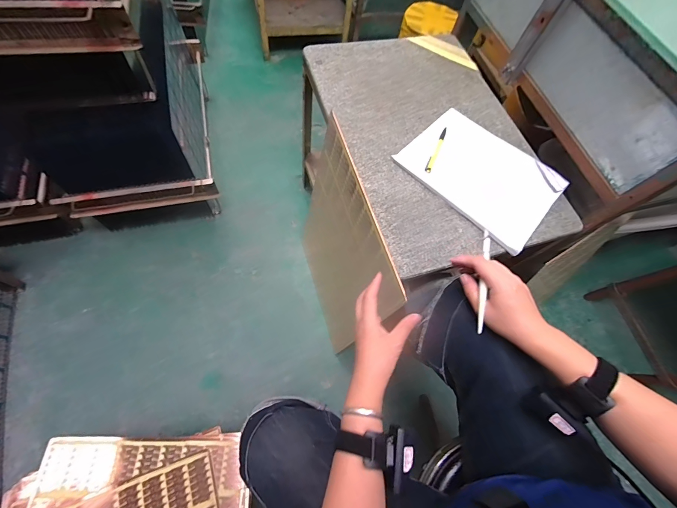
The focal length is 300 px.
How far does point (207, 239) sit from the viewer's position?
1.00m

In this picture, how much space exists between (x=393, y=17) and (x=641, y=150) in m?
1.21

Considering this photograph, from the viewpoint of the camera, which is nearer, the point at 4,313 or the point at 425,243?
the point at 425,243

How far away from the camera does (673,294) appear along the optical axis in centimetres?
92.5

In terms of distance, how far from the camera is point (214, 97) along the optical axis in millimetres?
1244

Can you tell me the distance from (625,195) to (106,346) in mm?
1209

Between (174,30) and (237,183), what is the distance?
0.52 metres

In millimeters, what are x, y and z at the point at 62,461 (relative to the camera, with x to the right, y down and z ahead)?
(-534, 402, 587)

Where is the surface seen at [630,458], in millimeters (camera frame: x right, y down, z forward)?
(304, 212, 315)

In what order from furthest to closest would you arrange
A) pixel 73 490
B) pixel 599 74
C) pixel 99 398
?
pixel 99 398 → pixel 73 490 → pixel 599 74

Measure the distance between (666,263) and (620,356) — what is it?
0.56m

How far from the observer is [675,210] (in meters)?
0.82

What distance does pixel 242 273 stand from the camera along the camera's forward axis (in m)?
0.97

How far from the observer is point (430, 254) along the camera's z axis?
1.697 feet

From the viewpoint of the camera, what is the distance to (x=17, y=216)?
807 mm

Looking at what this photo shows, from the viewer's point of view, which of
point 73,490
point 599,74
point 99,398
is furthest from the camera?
point 99,398

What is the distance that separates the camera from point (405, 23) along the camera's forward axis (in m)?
1.06

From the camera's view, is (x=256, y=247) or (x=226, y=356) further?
(x=256, y=247)

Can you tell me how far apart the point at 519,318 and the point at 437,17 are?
1167mm

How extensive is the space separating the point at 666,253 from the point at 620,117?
114.6 centimetres

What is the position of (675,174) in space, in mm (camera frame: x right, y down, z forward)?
(485, -114, 437)

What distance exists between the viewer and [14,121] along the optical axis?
0.63m

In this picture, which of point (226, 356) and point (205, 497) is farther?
point (226, 356)
